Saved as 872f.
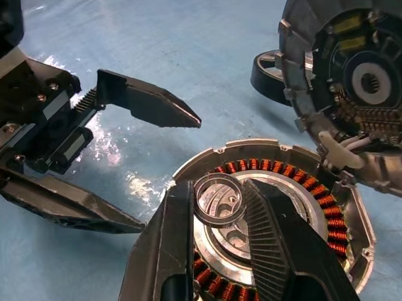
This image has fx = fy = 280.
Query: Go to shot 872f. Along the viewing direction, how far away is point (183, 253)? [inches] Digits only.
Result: 2.5
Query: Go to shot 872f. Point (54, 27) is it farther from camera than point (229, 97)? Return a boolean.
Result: True
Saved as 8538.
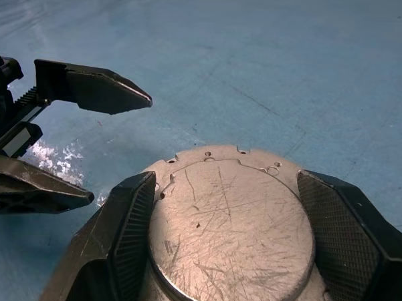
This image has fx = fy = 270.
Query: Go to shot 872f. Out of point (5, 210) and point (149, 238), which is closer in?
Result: point (149, 238)
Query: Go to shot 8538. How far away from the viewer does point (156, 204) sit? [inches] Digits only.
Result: 4.0
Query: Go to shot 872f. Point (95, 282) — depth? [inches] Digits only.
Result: 5.8
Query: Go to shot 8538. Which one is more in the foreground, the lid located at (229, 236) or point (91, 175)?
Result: lid located at (229, 236)
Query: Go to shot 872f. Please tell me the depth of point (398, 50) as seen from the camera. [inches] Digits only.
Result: 3.5
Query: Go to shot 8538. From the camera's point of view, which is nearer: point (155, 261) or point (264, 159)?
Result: point (155, 261)
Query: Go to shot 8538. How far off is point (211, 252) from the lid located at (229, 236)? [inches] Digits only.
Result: 0.3
